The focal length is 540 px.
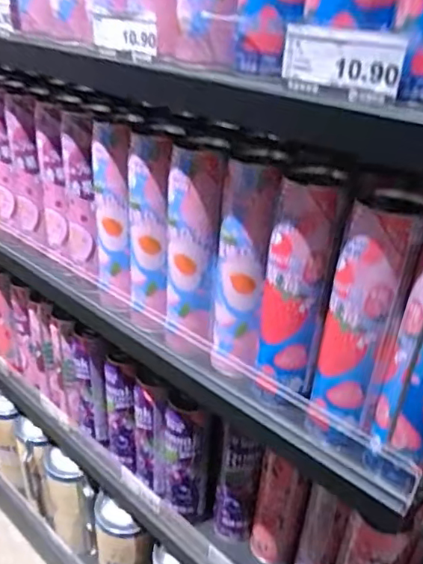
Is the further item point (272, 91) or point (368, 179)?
point (368, 179)

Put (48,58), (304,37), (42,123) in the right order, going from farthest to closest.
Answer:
(42,123)
(48,58)
(304,37)

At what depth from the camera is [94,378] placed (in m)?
0.841

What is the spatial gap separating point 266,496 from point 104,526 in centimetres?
34.9

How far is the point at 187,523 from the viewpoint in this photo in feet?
2.525

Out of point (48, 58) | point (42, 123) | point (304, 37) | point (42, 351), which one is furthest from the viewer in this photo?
point (42, 351)

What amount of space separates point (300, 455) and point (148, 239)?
0.288 m

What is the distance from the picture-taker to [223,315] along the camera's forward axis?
0.578 meters

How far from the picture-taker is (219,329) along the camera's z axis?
0.585 m

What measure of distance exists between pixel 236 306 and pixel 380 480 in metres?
0.217

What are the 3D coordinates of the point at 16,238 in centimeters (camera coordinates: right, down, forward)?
(-31.8, -6.6, 87.9)

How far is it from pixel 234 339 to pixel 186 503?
1.066ft

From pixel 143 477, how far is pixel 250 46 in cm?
63.3

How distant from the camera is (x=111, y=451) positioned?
34.46 inches

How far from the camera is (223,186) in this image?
51.7 centimetres

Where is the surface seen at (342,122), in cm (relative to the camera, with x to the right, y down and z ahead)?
(8.6, -10.3, 38.3)

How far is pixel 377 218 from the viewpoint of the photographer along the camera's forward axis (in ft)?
1.363

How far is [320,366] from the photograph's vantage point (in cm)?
48.8

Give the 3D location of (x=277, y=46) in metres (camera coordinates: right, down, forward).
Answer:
(0.047, -0.169, 0.428)

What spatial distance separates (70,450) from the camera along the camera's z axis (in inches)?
37.86

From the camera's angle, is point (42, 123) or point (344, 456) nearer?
point (344, 456)

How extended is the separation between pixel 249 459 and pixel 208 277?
27.1 centimetres

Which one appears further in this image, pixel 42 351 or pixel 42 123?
pixel 42 351
